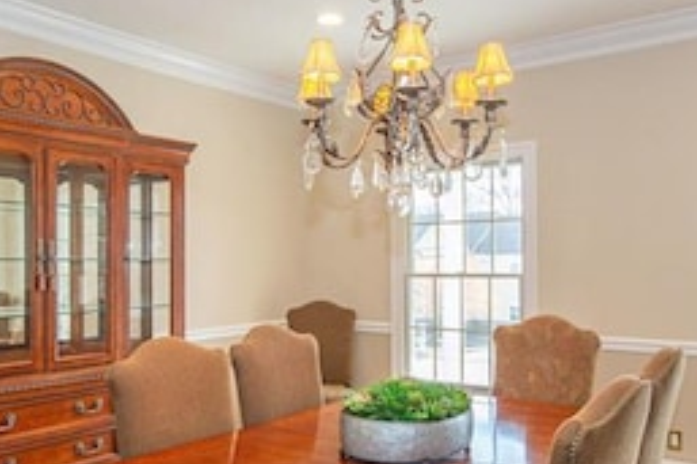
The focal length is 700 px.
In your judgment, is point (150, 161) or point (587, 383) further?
point (150, 161)

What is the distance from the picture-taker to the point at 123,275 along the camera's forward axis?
11.9ft

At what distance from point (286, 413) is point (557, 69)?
270cm

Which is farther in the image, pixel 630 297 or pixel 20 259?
pixel 630 297

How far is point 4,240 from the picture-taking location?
3.18 meters

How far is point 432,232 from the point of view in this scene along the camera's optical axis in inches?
190

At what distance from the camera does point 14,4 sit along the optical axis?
3527 millimetres

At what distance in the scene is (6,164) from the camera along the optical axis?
3.17 meters

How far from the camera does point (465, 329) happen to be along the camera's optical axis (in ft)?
15.2

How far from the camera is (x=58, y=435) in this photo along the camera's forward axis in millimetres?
3207

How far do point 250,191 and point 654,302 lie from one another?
2.67 m

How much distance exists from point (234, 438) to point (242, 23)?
238 cm

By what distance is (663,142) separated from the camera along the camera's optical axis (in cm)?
392

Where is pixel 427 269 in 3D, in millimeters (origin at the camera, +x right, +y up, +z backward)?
(533, -274, -4821)

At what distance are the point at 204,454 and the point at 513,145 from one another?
297cm

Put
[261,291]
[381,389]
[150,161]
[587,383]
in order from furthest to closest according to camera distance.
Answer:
[261,291] > [150,161] > [587,383] > [381,389]

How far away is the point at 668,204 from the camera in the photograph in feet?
12.8

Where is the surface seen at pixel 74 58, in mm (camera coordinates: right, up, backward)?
(-1514, 945, -3882)

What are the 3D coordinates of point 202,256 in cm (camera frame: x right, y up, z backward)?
(-95, -17, -453)

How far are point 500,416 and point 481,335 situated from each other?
1923mm

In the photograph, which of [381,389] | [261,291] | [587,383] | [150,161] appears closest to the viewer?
[381,389]

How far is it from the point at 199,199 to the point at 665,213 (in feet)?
9.12
